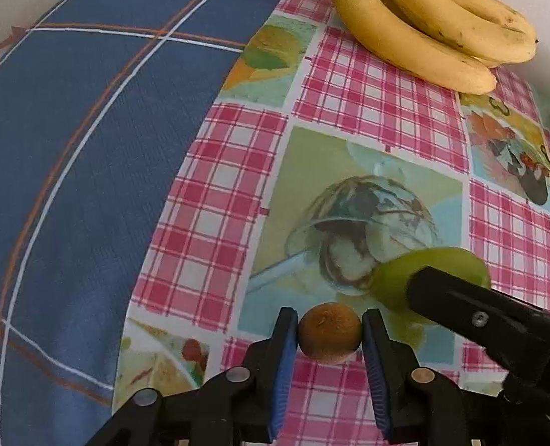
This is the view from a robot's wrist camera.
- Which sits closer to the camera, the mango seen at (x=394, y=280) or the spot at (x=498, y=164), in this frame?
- the mango seen at (x=394, y=280)
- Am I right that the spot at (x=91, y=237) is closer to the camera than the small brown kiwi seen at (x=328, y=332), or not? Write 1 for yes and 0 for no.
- 0
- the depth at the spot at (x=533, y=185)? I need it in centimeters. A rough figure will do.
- approximately 18 cm
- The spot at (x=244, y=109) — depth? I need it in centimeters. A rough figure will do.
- approximately 18 cm
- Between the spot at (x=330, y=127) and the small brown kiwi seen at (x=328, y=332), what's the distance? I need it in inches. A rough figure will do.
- approximately 5 in
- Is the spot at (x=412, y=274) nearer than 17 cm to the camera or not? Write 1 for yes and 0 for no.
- 1
